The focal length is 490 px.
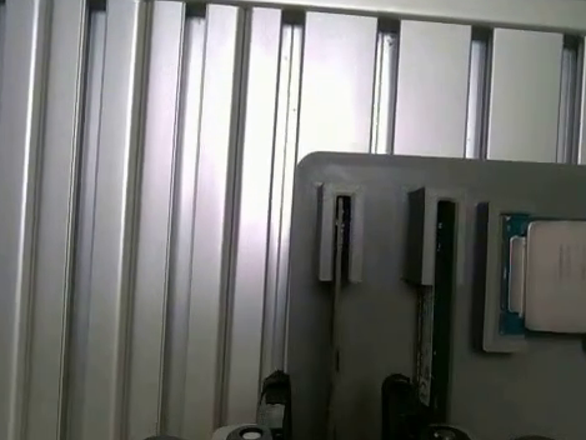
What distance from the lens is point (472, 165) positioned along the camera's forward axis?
198 mm

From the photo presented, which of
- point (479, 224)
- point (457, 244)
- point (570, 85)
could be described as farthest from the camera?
point (570, 85)

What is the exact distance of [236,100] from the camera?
0.20 meters

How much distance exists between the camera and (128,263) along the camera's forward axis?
0.650 ft

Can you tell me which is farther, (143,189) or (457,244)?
(143,189)

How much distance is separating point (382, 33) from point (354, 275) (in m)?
0.11

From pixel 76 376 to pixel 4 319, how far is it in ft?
0.12

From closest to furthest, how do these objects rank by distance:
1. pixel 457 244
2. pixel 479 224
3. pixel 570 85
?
pixel 457 244 < pixel 479 224 < pixel 570 85

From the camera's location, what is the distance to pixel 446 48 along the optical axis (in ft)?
0.68

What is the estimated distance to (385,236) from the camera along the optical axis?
0.20 metres

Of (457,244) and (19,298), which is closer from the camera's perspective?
(457,244)

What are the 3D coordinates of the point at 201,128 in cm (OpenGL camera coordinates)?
(-3.7, 3.7, -20.3)

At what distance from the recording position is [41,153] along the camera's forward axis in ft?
0.66

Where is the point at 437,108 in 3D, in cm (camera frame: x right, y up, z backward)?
(6.0, 4.6, -20.5)

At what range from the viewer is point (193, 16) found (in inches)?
8.21

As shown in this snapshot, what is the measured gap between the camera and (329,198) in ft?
0.56

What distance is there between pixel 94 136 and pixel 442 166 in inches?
5.57

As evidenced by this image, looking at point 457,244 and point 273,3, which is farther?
point 273,3

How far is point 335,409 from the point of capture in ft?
0.62

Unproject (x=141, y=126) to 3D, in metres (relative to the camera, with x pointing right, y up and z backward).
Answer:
(-0.061, 0.038, -0.202)

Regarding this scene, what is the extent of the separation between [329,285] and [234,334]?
0.04 meters

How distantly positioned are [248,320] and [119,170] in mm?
80

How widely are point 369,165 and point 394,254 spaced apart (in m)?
0.04
